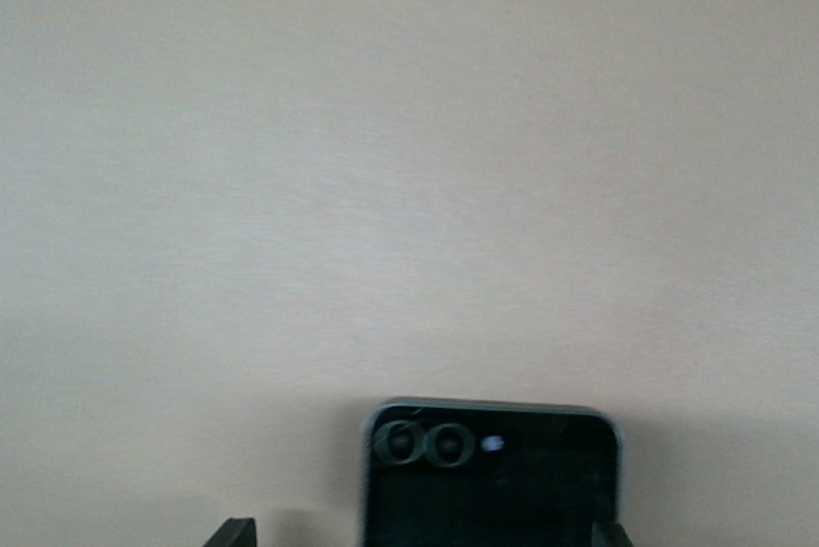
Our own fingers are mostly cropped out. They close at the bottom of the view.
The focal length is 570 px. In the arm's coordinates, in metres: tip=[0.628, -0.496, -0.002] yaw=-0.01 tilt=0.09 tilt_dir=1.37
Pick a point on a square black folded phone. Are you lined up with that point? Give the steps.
Square black folded phone: at (487, 533)
Spot straight below the gripper: (426, 533)
Gap right in the picture ≈ 0.017 m
Gap up in the picture ≈ 0.005 m
Picture right, in the arm's axes = (cos(yaw), sin(yaw)) = (cos(-0.01), sin(-0.01)) = (1.000, -0.010)
Picture up, in the arm's axes = (-sin(yaw), cos(yaw)) = (0.010, 1.000)
Move = gap right × picture right + gap up × picture up = 0.017 × (1.000, -0.010) + 0.005 × (0.010, 1.000) = (0.017, 0.005) m
Goal = tip + move = (0.628, -0.496) + (0.017, 0.005) = (0.645, -0.491) m
Length of the move = √(0.017² + 0.005²) = 0.018 m
Lined up (within 0.02 m)? 0.018 < 0.02, so yes
